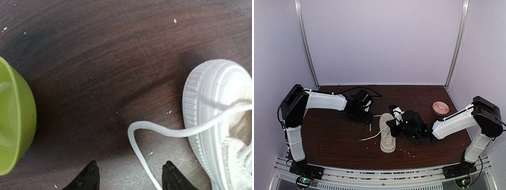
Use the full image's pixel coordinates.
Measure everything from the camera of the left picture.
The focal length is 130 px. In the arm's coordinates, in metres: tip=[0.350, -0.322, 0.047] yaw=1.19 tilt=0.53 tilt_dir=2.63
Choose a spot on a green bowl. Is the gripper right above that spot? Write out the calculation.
Green bowl: pixel (14, 119)
Going straight down, the gripper lands at: (128, 154)
Error right in the picture ≈ -0.132 m
Error up in the picture ≈ 0.031 m
Picture right, in the arm's axes = (cos(yaw), sin(yaw)) = (cos(1.19), sin(1.19)) = (0.372, 0.928)
Picture up, in the arm's axes = (-sin(yaw), cos(yaw)) = (-0.928, 0.372)
Move = error right * picture right + error up * picture up = -0.132 * (0.372, 0.928) + 0.031 * (-0.928, 0.372) = (-0.078, -0.111) m
Target = tip + move = (0.350, -0.322) + (-0.078, -0.111) = (0.272, -0.433) m
Length of the move = sqrt((-0.078)^2 + (-0.111)^2) = 0.136 m
Lined up (within 0.02 m)? 0.136 >= 0.02, so no
